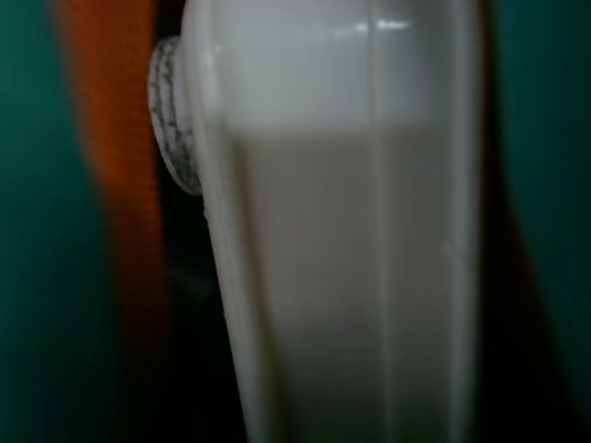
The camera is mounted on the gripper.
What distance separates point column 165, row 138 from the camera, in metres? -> ~0.063 m.
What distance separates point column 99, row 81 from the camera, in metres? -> ~0.061 m.
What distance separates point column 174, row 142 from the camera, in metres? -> ~0.063 m.
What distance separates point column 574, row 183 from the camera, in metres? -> ~0.045 m.
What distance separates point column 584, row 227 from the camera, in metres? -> ~0.046 m.
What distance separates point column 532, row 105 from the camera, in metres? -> ~0.050 m.
